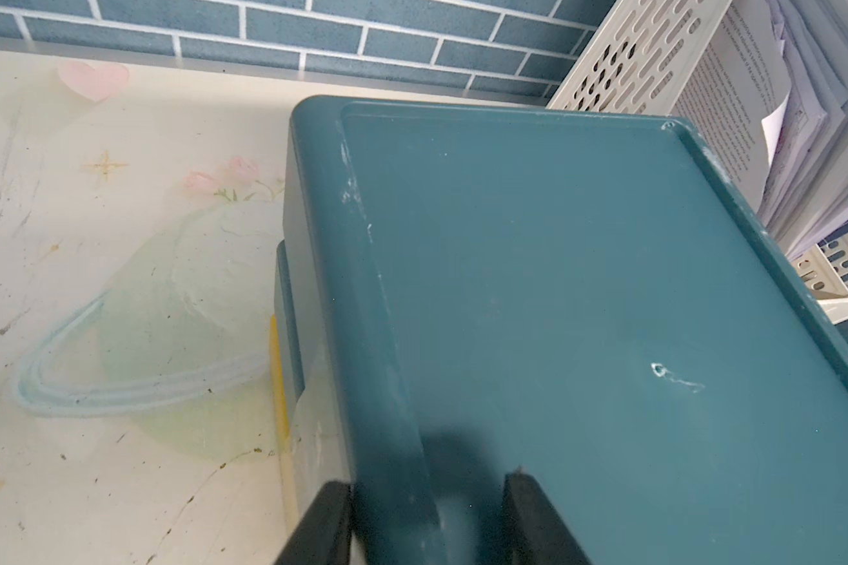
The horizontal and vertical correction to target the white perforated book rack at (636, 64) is 18 centimetres right and 4 centimetres up.
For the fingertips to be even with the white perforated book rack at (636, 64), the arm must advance 34 centimetres.
